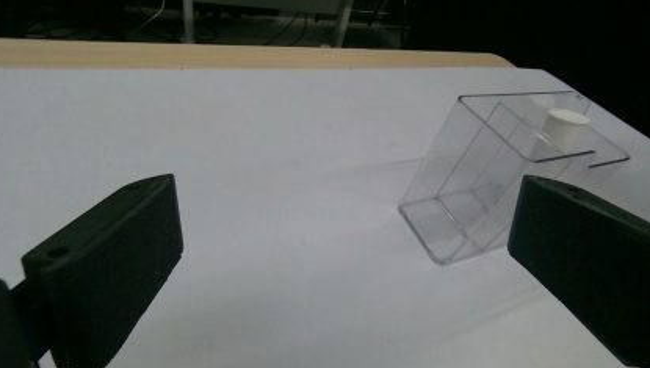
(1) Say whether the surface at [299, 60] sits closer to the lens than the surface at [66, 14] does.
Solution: yes
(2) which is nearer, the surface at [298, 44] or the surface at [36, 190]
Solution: surface at [36, 190]
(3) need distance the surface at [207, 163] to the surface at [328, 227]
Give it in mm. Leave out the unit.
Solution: 107
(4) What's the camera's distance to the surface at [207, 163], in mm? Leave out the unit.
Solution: 266
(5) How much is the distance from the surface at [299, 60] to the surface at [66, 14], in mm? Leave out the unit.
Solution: 1536
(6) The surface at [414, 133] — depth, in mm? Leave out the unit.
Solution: 360
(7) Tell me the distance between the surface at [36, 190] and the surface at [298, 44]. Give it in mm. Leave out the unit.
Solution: 1892
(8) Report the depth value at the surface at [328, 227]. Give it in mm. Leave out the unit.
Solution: 248
